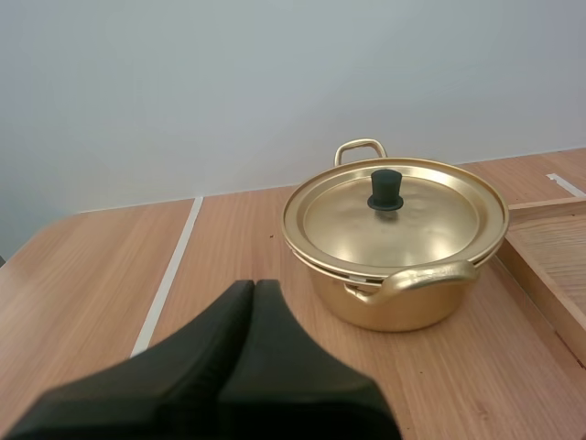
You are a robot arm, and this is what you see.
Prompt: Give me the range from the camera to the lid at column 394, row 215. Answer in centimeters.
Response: 26.2 cm

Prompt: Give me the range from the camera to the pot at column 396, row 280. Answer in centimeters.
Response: 20.2 cm

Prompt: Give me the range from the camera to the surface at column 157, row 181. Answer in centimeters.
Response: 48.8 cm

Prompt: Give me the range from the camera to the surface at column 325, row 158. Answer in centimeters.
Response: 47.3 cm

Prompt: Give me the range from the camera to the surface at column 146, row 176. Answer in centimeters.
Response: 48.3 cm

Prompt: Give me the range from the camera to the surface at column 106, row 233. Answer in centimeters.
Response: 45.2 cm

